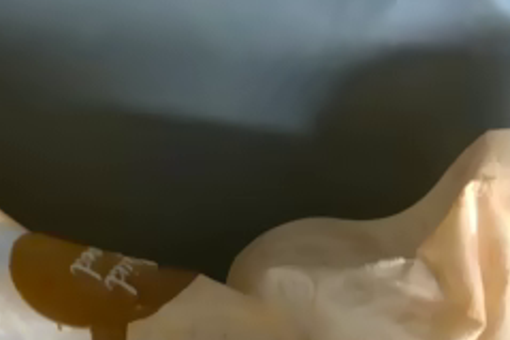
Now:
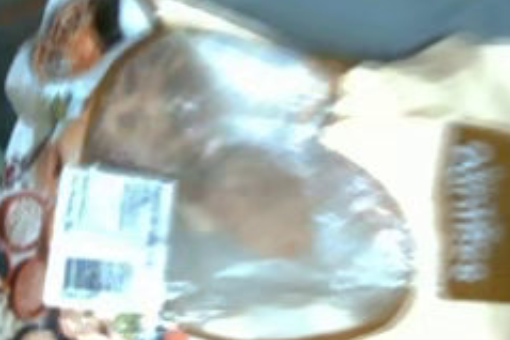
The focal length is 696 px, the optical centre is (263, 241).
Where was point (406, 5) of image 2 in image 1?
out of view
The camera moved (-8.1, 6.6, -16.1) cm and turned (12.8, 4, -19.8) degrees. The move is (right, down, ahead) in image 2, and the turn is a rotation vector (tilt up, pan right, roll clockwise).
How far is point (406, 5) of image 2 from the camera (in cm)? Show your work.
Same point in image 1: out of view, so can't triangulate
Depth ≈ 30.6 cm
